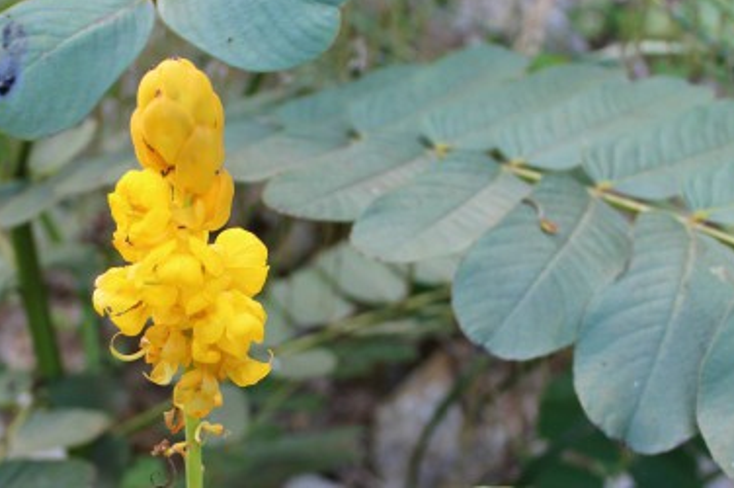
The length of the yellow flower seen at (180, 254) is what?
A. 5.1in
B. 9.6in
A.
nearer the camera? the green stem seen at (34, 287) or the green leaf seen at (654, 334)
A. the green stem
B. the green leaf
B.
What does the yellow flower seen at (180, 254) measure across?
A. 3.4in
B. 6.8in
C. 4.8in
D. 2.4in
D.
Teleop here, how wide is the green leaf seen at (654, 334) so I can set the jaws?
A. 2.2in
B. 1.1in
A.
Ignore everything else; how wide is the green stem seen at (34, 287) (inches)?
0.7in
